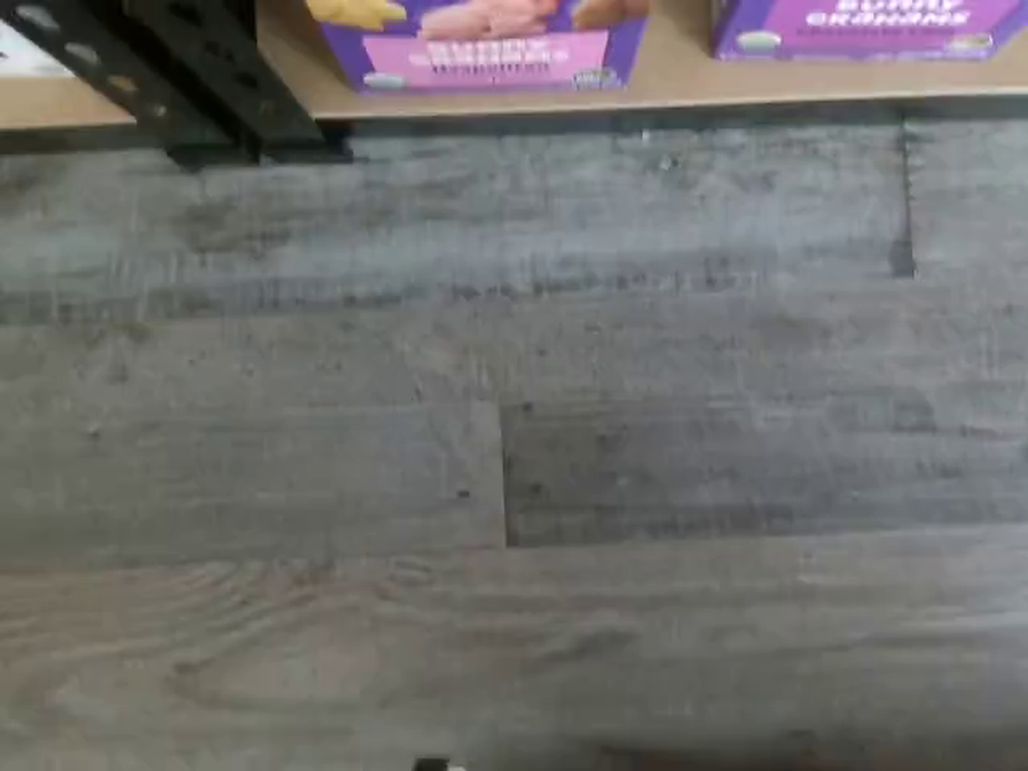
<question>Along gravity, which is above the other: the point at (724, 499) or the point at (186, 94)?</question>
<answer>The point at (186, 94).</answer>
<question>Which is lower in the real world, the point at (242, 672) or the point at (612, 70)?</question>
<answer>The point at (242, 672).</answer>
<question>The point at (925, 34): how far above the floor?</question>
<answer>Roughly 11 centimeters.</answer>
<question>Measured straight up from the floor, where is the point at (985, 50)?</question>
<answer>Roughly 8 centimeters.</answer>
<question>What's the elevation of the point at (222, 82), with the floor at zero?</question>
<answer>Roughly 13 centimeters.</answer>
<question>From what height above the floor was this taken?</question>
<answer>Roughly 56 centimeters.</answer>
